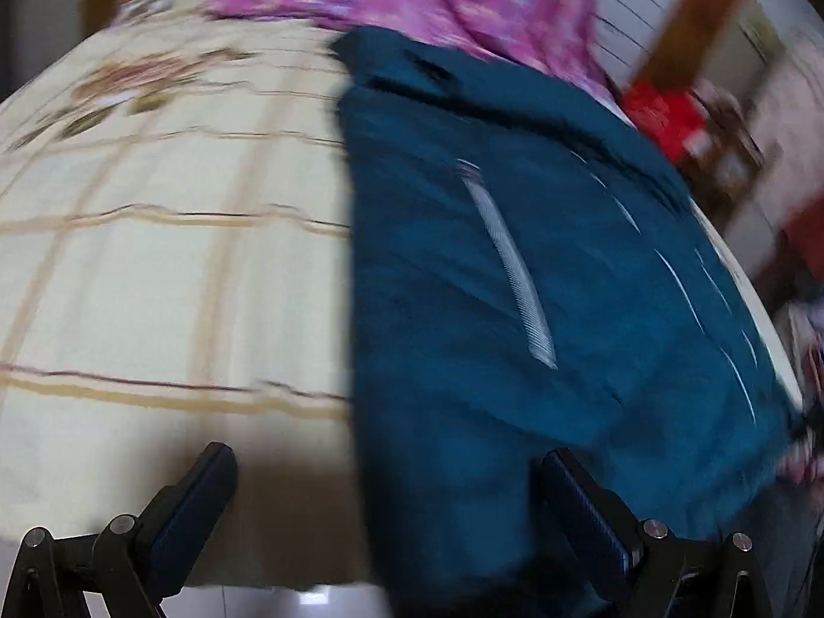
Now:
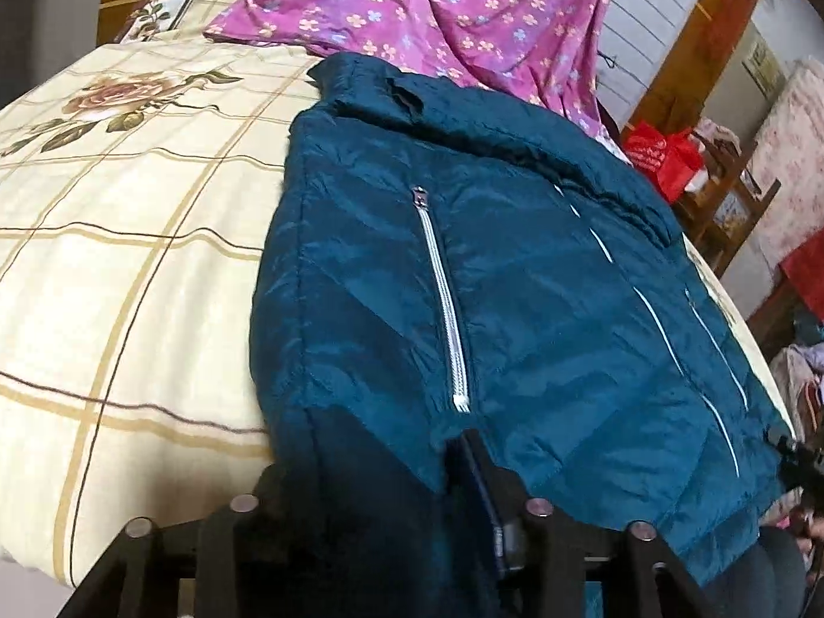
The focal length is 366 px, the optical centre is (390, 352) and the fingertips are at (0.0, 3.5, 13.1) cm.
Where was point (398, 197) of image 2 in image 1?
[454, 173]
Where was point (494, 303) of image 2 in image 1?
[557, 272]
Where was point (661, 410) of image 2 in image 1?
[691, 366]
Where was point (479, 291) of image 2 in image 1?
[543, 262]
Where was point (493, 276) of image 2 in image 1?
[551, 248]
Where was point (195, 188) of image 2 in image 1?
[252, 165]
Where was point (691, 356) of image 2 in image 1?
[710, 318]
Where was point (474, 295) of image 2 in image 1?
[540, 266]
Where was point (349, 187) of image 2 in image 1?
[411, 163]
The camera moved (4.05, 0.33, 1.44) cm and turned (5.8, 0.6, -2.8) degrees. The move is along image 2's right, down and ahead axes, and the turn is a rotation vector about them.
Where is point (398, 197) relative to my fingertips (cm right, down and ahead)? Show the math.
In image 1: (454, 173)
Lens distortion: too large to triangulate
Depth by eye ≈ 21.3 cm
Right of the camera ≈ 0.5 cm
Down from the camera ≈ -9.6 cm
From the fingertips = (right, down, depth) − fingertips = (0.5, -9.6, 21.3) − (0.0, 3.5, 13.1) = (0.5, -13.1, 8.2) cm
Is that point where the fingertips would close? no
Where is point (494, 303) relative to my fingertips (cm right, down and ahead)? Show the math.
In image 1: (557, 272)
Lens distortion: too large to triangulate
Depth by eye ≈ 17.8 cm
Right of the camera ≈ 5.3 cm
Down from the camera ≈ -2.5 cm
From the fingertips = (right, down, depth) − fingertips = (5.3, -2.5, 17.8) − (0.0, 3.5, 13.1) = (5.3, -6.0, 4.7) cm
Is that point where the fingertips would close? no
